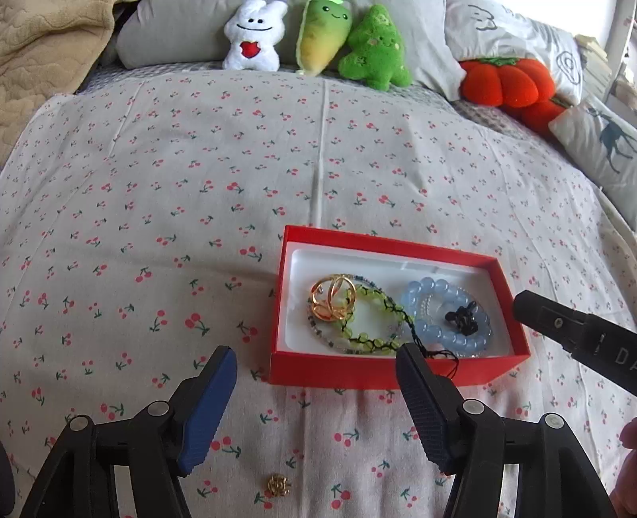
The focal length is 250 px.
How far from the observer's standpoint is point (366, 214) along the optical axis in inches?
11.37

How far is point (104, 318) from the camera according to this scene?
178mm

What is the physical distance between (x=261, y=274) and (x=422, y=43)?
2.280 ft

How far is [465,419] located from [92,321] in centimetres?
24.1

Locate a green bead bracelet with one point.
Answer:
(370, 319)

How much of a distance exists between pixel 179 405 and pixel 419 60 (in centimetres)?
79.0

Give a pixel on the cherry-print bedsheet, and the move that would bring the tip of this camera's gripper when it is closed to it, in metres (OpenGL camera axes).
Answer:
(199,179), offset (-0.126, 0.128, -0.153)

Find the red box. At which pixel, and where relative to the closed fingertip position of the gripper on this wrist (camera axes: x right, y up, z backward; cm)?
(358, 373), offset (2.4, -2.6, -3.2)

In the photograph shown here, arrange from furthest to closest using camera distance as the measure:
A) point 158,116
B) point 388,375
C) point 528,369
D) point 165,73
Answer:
point 165,73 → point 158,116 → point 528,369 → point 388,375

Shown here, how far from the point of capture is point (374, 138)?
0.370 metres

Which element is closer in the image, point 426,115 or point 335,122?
point 335,122

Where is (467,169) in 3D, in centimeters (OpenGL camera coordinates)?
(22.5, 14.9, -38.5)

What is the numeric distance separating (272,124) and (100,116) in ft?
0.986

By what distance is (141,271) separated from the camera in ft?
0.687

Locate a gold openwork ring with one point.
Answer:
(333, 297)

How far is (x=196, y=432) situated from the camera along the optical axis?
6.7 cm

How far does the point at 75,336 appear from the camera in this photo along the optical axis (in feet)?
0.538

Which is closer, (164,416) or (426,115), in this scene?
(164,416)

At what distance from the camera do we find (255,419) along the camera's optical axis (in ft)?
0.537

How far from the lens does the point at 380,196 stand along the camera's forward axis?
303 mm

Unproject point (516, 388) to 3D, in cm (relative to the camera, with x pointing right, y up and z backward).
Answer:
(17.1, -10.4, -19.6)
